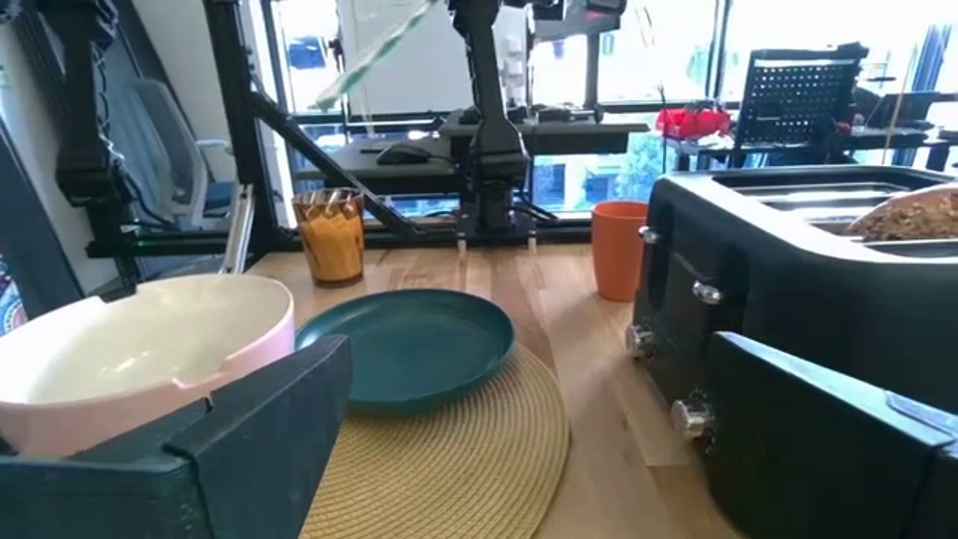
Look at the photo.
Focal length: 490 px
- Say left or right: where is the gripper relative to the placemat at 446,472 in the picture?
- right
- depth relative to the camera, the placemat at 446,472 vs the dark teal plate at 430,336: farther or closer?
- closer
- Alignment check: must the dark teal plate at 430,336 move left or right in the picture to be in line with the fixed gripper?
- right
